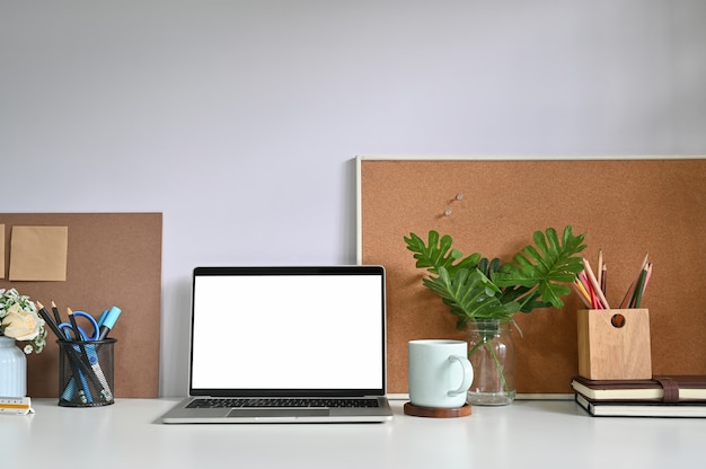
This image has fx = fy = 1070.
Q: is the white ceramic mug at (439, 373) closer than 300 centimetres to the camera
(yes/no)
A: yes
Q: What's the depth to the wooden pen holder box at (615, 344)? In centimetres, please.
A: 158.8
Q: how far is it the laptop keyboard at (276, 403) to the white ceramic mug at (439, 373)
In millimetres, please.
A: 248
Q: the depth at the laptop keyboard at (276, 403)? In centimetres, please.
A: 157.7
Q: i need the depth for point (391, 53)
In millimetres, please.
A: 1754
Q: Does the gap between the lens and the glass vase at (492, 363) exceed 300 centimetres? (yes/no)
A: no
